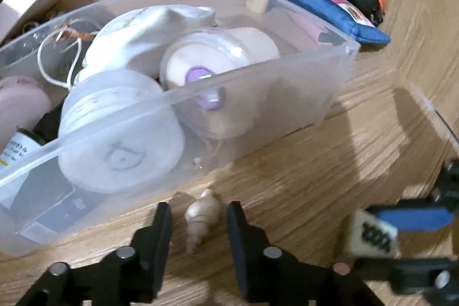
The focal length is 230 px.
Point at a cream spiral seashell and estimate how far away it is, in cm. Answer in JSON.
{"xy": [200, 219], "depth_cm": 11.4}
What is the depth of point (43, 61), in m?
0.17
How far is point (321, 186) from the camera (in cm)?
13.7
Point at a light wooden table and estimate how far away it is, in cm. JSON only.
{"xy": [368, 153], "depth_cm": 15.1}
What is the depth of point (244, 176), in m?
0.14
